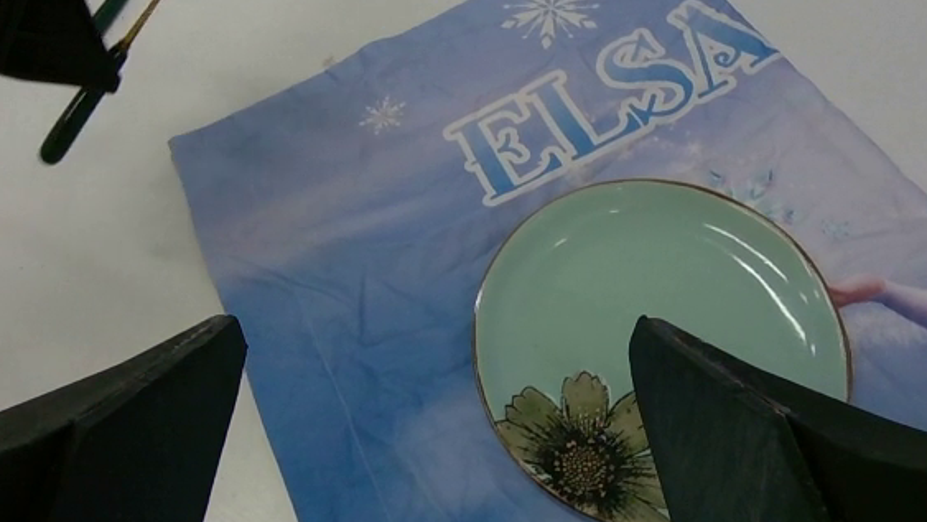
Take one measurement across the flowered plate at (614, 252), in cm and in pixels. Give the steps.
True span: about 19.6 cm
Opposite edges: (508, 447), (783, 233)
Span in pixels = sqrt((783 - 508)^2 + (447 - 233)^2) = 348 px
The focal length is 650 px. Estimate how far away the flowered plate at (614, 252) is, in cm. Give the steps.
Depth = focal length * true span / span in pixels = 650 * 19.6 / 348 = 36.6 cm
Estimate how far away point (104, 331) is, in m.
0.436
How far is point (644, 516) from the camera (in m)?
0.319
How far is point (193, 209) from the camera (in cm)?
46.4
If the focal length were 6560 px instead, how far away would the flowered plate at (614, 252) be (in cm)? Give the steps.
Depth = focal length * true span / span in pixels = 6560 * 19.6 / 348 = 369.5 cm
